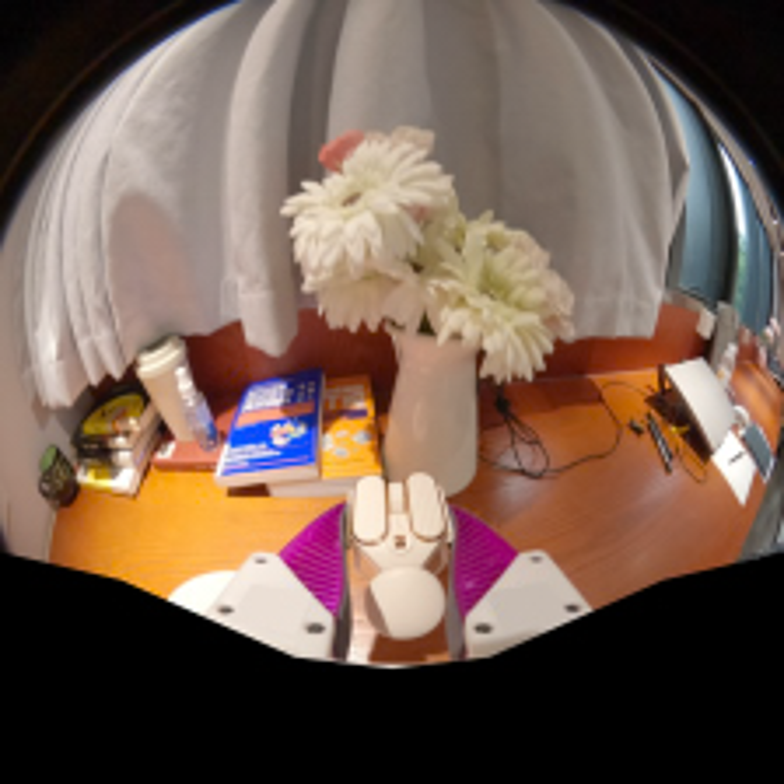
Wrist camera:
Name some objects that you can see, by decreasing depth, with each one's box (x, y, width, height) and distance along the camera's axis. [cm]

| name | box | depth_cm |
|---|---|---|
| black cable | [480, 382, 227, 101] | 45.9 |
| blue book | [214, 368, 112, 118] | 40.8 |
| orange book | [270, 374, 112, 123] | 39.1 |
| red book | [150, 399, 88, 73] | 38.4 |
| clear plastic bottle | [175, 368, 45, 84] | 36.0 |
| white paper cup | [136, 336, 56, 105] | 32.2 |
| white vase | [382, 329, 98, 168] | 32.0 |
| white flower | [315, 273, 81, 59] | 22.9 |
| white flower | [427, 214, 147, 168] | 20.1 |
| white flower | [280, 136, 172, 154] | 15.9 |

